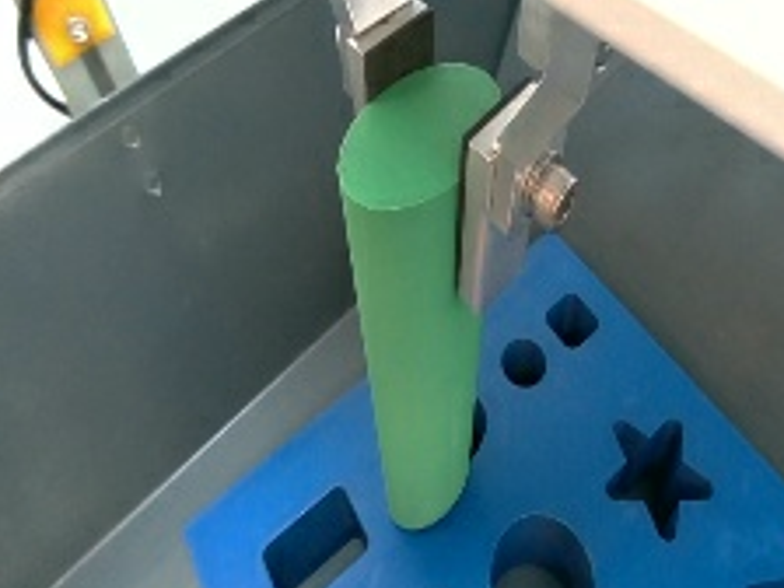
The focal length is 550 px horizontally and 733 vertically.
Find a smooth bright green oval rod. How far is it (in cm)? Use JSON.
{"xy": [400, 159], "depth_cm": 12.1}
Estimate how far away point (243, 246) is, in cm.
30.7
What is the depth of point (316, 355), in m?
0.35
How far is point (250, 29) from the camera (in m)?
0.27
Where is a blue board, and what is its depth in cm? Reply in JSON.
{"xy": [687, 572], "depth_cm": 22.5}
